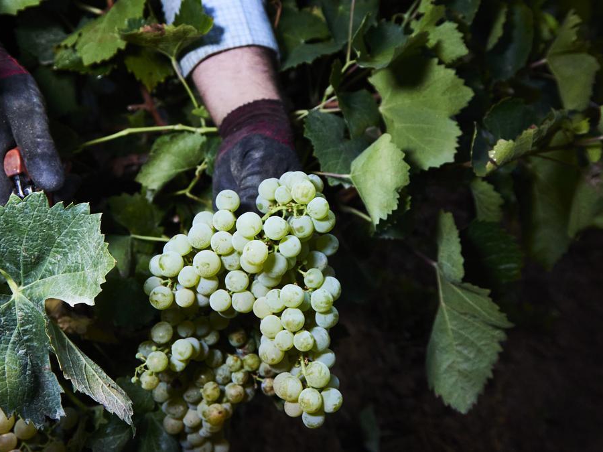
[request] So how far is the grapevine leaf at (20,314) from point (119,230)?
a: 18.7 centimetres b: 32.9 centimetres c: 101.9 centimetres d: 57.9 centimetres
[reply] a
[request] Tell me which of point (520,3) and the black work glove at (5,124) is more distant from the lens.
a: point (520,3) b: the black work glove at (5,124)
[reply] a
[request] What's the depth to the bunch of green grapes at (253,289)?
a: 51.8 centimetres b: 73.8 centimetres
[reply] a
[request] What's the range from the camera to point (96,382)?
a: 28.8 centimetres b: 50.6 centimetres
[reply] b
[request] Judging by depth only, is the grapevine leaf at (20,314) nearer to the viewer than point (119,230)?
a: Yes b: No
[reply] a
[request] Say how far the black work glove at (5,124) is from the bunch of green grapes at (253,289).
a: 34.9 centimetres b: 23.9 centimetres c: 11.2 centimetres d: 16.3 centimetres
[reply] b
[request] How far off is point (495,249) from whoever took this picture?
a: 74.8 centimetres b: 198.5 centimetres c: 121.9 centimetres d: 323.4 centimetres
[reply] a
[request] Between point (495,249) and point (96,382), how far is it?
a: 44.2 centimetres b: 21.3 centimetres
[reply] a
